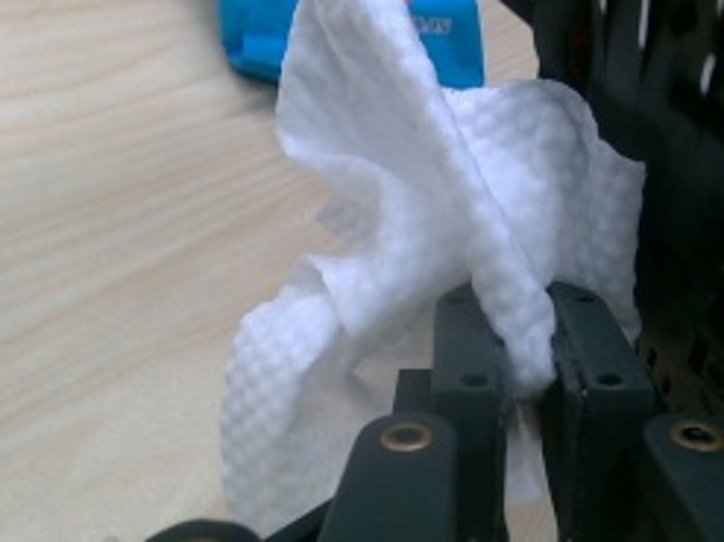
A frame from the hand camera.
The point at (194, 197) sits 230 mm from the camera.
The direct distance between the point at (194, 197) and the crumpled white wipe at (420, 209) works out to 145 mm.
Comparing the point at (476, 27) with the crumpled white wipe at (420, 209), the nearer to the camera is the crumpled white wipe at (420, 209).
